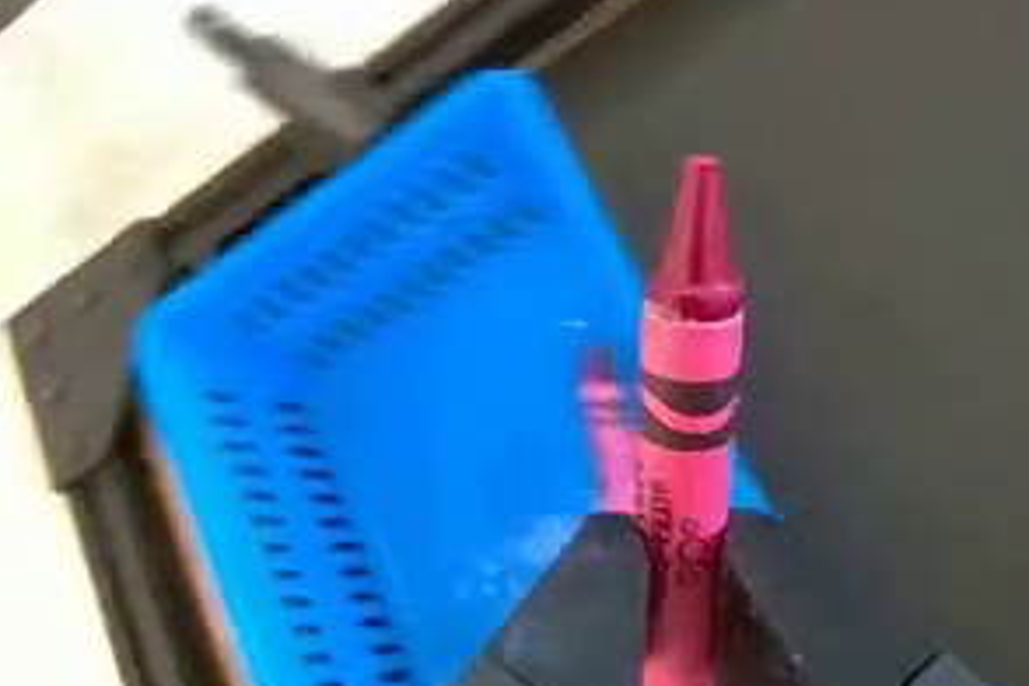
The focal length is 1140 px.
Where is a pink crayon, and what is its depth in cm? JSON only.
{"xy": [694, 309], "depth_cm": 8.9}
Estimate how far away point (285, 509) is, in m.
0.279
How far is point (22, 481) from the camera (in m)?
0.353
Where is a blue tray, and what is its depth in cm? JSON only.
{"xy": [358, 358], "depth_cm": 30.7}
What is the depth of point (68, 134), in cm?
151.6
